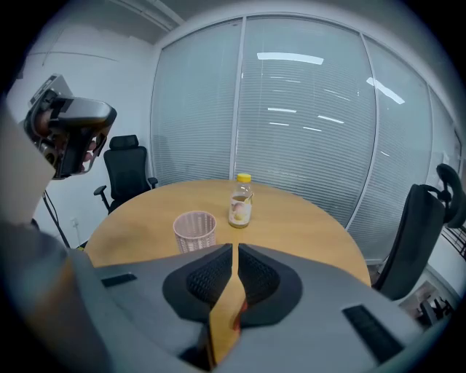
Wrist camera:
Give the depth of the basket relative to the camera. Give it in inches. 9.9 inches
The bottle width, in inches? 2.4 inches
